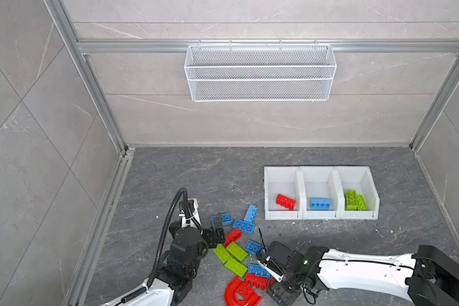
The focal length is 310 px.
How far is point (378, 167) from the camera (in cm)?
117.2
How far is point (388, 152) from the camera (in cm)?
122.4
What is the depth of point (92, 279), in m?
0.90
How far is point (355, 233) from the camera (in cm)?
98.7
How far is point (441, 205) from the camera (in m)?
1.12
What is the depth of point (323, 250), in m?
0.63
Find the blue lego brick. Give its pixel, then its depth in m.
(316, 203), 1.036 m
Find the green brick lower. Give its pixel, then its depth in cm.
(240, 269), 89.4 cm
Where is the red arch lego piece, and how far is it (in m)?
(251, 299), 0.846 m
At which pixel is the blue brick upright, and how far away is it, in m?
(251, 214), 0.999 m
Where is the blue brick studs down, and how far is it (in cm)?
(247, 228), 97.6 cm
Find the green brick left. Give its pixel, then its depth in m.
(220, 251), 0.936 m
